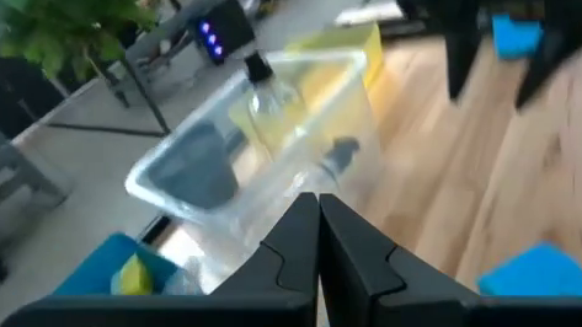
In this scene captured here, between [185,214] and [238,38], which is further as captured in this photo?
[238,38]

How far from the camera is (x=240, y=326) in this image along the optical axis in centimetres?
3.5

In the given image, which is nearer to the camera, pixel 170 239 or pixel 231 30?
pixel 170 239

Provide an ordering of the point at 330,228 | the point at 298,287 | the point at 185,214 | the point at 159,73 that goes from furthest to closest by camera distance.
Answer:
the point at 159,73 > the point at 185,214 > the point at 330,228 > the point at 298,287

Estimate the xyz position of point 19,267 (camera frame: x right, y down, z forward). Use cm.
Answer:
(-162.5, 62.0, 236.3)

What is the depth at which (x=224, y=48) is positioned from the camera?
11.776 ft

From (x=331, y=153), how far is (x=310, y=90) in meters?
0.091

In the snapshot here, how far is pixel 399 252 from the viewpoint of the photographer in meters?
0.073

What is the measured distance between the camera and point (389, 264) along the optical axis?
68 millimetres

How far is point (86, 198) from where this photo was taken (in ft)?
8.705

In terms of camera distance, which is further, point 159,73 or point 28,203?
point 159,73

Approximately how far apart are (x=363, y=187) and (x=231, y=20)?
3.397 m

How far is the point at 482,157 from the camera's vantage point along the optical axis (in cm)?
42.5

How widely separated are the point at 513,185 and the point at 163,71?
3.897 meters

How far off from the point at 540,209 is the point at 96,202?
2670 mm

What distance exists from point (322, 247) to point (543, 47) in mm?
262

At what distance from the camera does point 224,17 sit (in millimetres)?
3487

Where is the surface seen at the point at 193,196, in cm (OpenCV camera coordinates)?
(-10.9, 3.6, 44.8)

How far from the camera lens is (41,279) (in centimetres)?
217.6

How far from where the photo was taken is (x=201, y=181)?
45.6 cm

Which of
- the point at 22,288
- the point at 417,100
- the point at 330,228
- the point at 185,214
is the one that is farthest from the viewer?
the point at 22,288

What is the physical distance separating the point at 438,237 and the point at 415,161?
11.2 centimetres

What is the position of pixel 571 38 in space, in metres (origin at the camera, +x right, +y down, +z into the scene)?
(0.188, -0.084, 0.263)
